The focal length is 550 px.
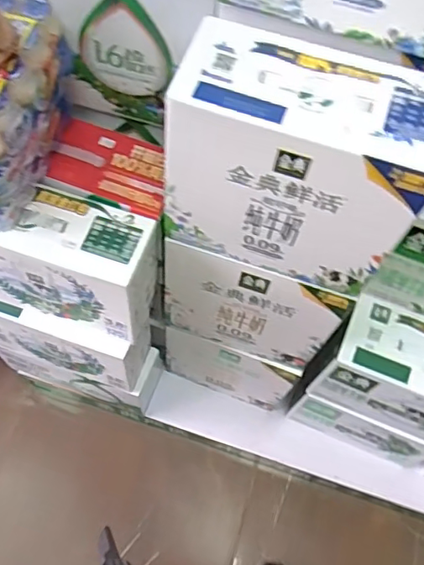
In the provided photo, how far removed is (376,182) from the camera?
0.530 meters

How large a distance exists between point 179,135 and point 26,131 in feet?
0.562

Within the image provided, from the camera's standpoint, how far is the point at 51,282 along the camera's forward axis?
2.424 ft

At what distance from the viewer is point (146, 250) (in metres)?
0.712

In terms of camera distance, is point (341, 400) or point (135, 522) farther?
point (135, 522)

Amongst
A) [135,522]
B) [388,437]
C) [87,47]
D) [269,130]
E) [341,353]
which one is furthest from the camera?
[135,522]

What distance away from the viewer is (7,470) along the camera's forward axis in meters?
1.225

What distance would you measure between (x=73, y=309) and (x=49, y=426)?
0.616 meters

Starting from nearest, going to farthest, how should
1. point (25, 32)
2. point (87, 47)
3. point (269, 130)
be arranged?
point (269, 130)
point (25, 32)
point (87, 47)

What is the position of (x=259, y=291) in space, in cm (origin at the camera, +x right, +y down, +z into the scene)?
(6.4, 1.4, 77.4)

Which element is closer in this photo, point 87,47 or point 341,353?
point 87,47

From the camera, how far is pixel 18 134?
1.899 feet

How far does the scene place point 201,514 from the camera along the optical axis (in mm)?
1217

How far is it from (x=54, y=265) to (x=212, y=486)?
0.769m

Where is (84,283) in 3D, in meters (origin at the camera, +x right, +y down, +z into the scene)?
(-0.169, 0.002, 0.712)

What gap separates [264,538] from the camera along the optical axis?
1.209 meters

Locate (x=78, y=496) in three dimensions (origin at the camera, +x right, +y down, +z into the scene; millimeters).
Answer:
(-306, 493, 1206)

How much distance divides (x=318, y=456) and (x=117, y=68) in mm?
900

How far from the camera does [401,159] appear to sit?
0.512m

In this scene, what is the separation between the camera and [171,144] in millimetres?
579

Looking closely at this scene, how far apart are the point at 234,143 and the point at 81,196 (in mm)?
260

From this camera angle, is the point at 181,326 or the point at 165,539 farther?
the point at 165,539

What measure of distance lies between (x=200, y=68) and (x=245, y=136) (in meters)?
0.079
